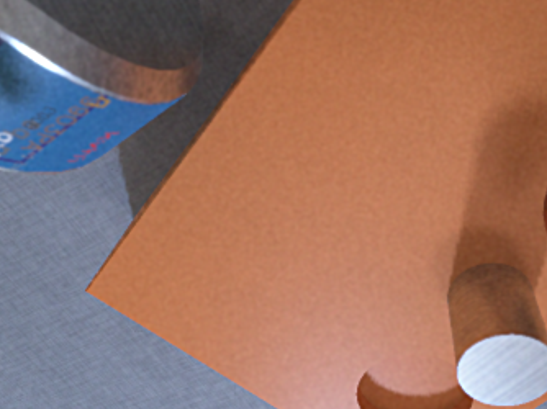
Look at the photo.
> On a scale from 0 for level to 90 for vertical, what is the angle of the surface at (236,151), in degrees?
0
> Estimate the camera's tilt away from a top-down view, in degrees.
31
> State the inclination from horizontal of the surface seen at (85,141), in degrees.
61
